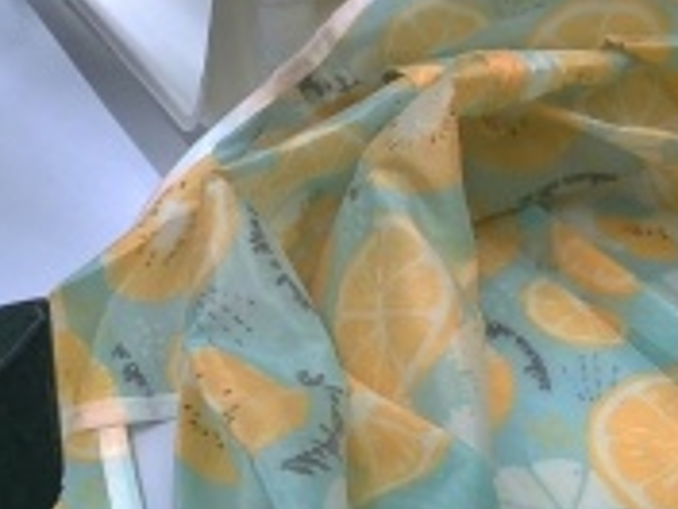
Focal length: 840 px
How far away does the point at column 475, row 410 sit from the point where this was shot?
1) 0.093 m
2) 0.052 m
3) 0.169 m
3
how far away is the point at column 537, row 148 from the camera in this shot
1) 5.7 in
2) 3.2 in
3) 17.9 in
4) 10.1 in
4
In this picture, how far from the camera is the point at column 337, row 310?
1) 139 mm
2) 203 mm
2
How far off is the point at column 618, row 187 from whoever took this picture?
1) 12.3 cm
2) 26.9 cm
2
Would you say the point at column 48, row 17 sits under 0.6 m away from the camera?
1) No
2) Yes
2
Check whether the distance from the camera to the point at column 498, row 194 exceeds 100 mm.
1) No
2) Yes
2
